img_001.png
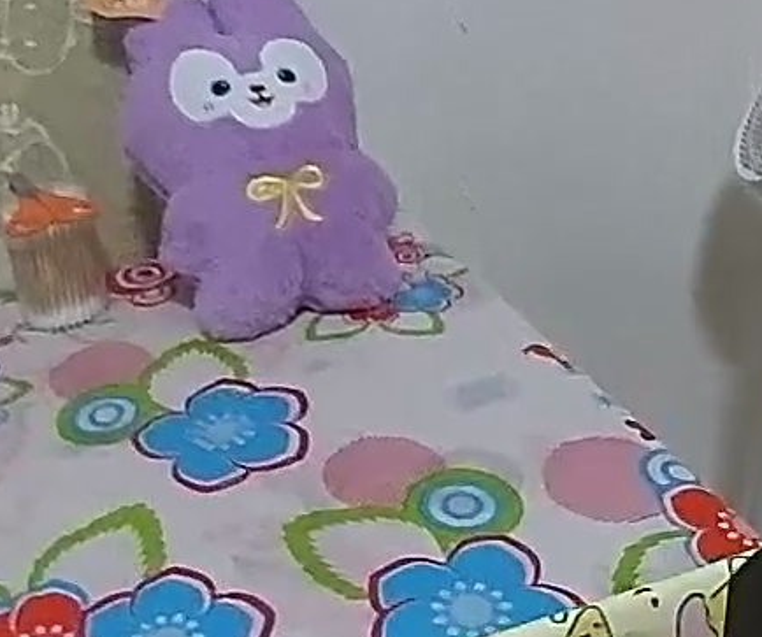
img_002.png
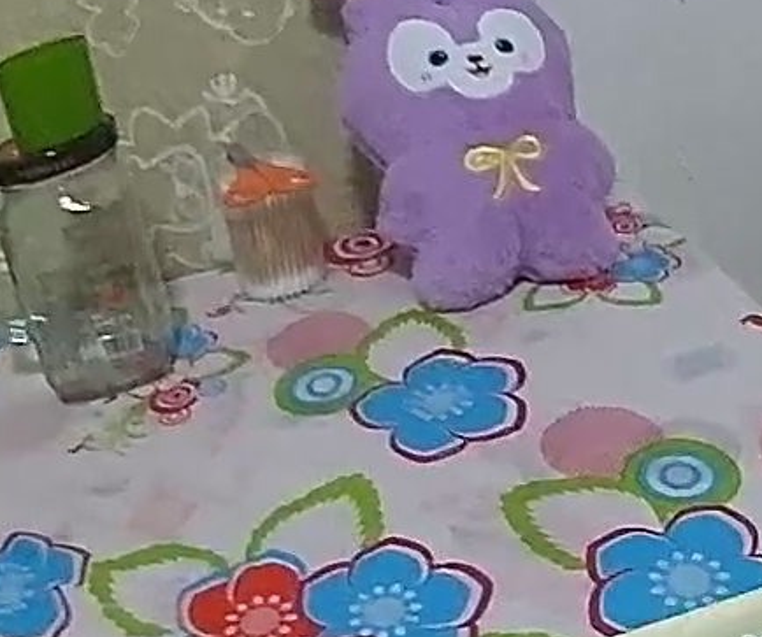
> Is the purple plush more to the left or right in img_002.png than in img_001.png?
right
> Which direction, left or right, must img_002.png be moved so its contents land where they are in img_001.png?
left
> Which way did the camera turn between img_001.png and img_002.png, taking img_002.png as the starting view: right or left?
right
